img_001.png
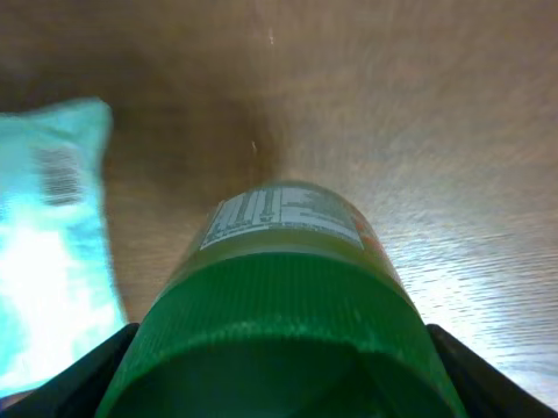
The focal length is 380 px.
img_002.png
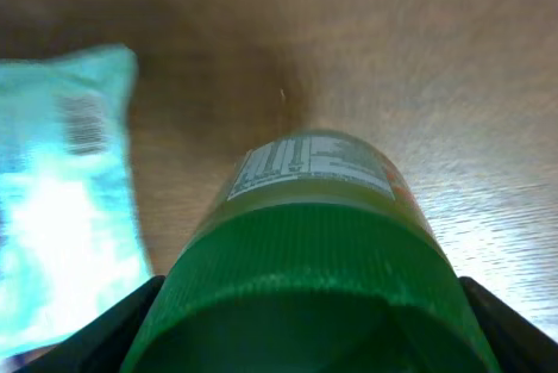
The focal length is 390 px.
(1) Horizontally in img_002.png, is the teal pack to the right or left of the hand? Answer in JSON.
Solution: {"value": "left"}
